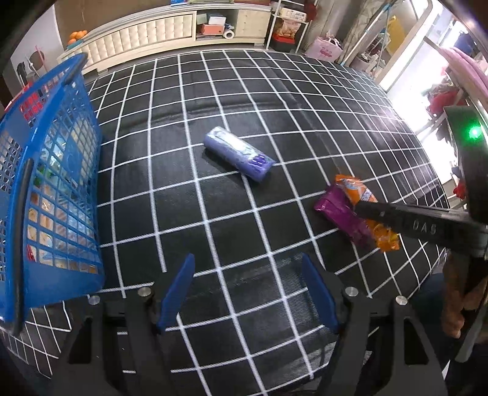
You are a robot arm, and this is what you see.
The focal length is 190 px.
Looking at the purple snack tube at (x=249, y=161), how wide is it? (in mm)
29 mm
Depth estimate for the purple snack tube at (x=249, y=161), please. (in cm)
18.7 cm
